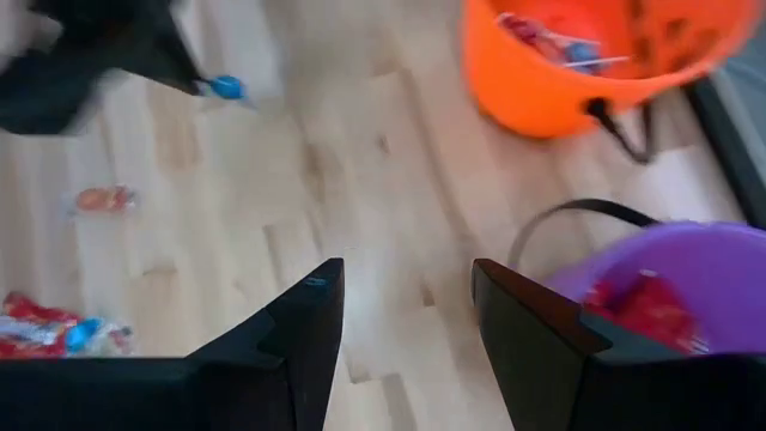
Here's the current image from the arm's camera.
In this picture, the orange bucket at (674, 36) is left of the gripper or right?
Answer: right
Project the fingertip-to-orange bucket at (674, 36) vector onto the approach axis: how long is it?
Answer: ~224 mm
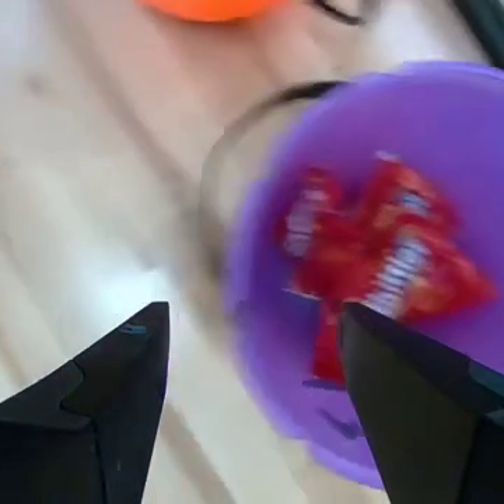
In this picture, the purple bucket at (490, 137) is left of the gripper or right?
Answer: right
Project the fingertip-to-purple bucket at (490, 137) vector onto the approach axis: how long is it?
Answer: ~126 mm
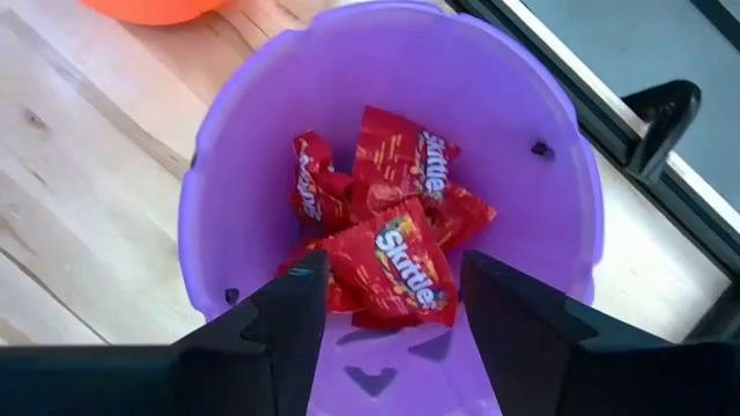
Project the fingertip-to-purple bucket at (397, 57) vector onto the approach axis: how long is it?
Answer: ~99 mm
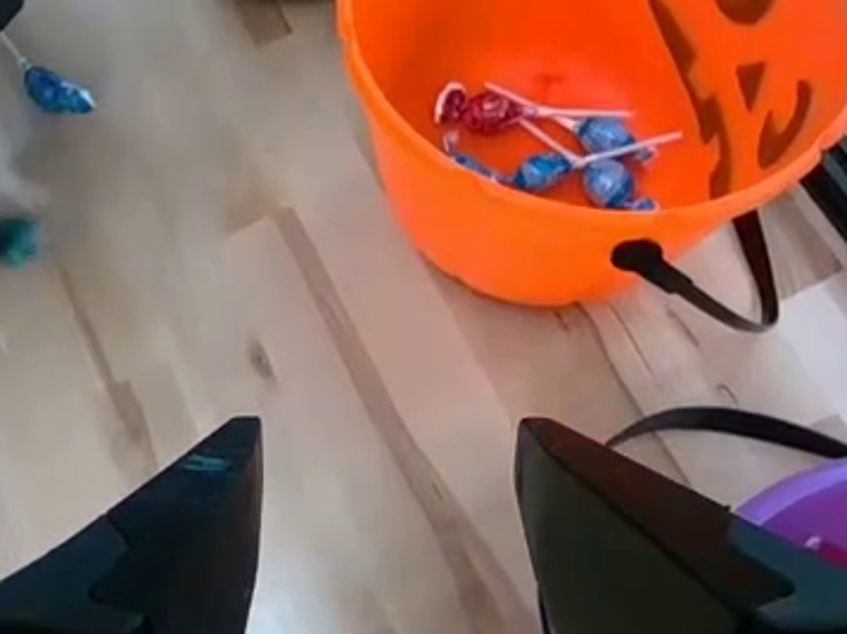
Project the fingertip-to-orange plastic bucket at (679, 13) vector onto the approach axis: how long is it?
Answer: ~272 mm
